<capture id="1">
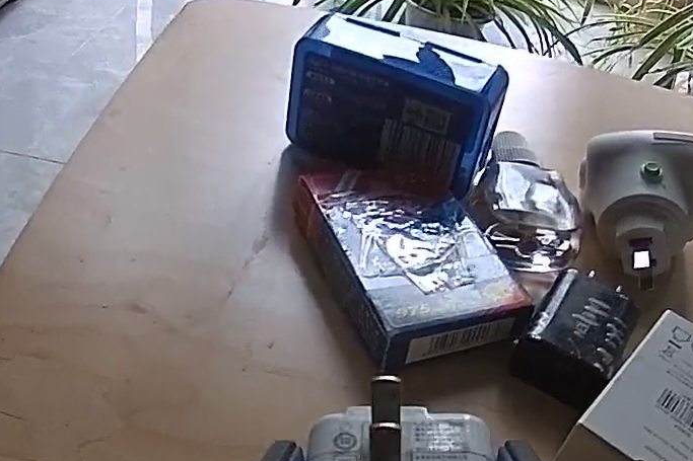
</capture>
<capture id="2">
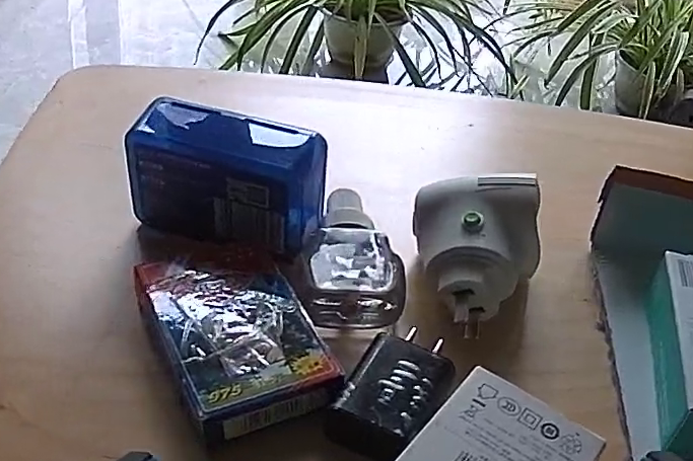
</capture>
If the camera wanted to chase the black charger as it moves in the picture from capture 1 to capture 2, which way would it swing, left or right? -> Left.
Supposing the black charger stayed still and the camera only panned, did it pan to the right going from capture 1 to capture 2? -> Yes.
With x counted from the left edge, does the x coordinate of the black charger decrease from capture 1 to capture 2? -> Yes.
